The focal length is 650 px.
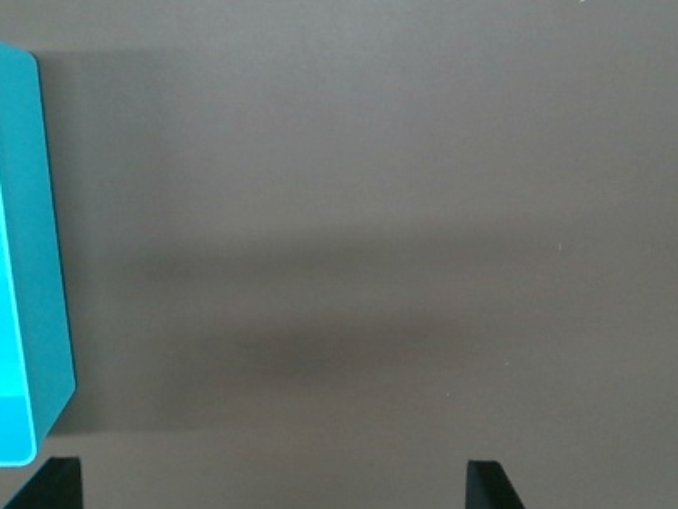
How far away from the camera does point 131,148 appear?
53.3 centimetres

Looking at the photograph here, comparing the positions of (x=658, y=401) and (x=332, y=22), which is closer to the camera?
(x=332, y=22)

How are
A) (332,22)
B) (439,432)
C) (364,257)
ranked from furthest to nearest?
1. (439,432)
2. (364,257)
3. (332,22)

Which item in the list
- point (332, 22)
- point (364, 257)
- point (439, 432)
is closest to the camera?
point (332, 22)

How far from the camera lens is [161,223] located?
21.54 inches

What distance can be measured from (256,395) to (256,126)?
23.7 cm

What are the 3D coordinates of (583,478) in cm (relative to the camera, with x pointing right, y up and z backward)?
(22.1, -20.2, -60.2)

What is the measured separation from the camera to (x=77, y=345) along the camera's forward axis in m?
0.57

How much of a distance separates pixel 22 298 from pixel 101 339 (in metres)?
0.11

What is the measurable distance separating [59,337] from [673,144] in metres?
0.54

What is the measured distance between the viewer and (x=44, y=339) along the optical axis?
0.51 metres

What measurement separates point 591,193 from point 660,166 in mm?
60

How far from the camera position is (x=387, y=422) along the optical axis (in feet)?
1.93

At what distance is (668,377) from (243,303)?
0.38 metres

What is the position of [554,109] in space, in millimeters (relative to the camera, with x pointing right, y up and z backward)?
(176, 118, -529)

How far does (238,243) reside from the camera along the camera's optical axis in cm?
55.1

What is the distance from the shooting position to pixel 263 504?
606 millimetres

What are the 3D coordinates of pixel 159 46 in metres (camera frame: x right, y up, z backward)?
(-0.146, 0.170, -0.515)

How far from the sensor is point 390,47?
51.7 cm

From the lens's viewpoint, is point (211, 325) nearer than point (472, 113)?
No

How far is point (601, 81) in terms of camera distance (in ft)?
1.72

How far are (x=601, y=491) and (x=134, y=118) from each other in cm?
53.0

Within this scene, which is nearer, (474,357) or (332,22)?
(332,22)
